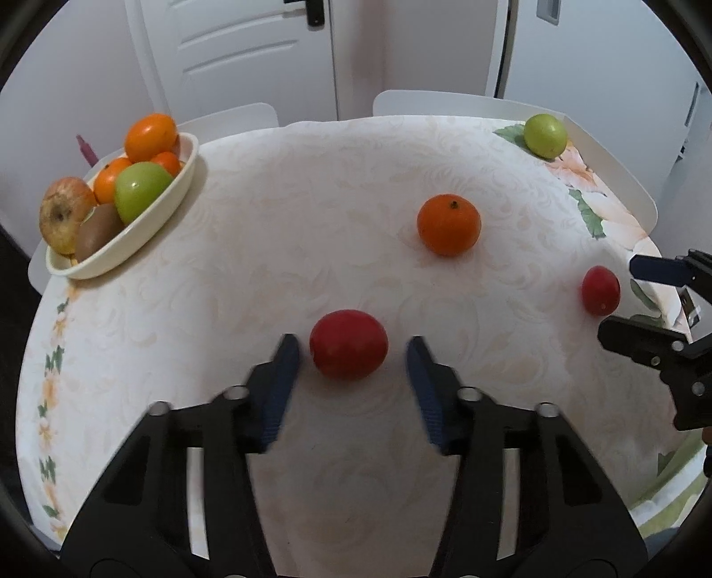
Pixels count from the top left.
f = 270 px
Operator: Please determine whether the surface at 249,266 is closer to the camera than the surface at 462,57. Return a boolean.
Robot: True
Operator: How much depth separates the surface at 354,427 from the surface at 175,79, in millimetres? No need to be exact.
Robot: 621
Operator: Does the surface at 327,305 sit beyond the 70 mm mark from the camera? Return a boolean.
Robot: True
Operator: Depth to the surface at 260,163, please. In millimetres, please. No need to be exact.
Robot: 219
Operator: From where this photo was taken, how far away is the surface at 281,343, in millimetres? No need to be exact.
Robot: 111
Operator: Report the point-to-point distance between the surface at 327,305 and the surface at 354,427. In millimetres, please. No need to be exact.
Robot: 62
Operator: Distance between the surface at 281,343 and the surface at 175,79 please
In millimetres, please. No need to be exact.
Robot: 1239
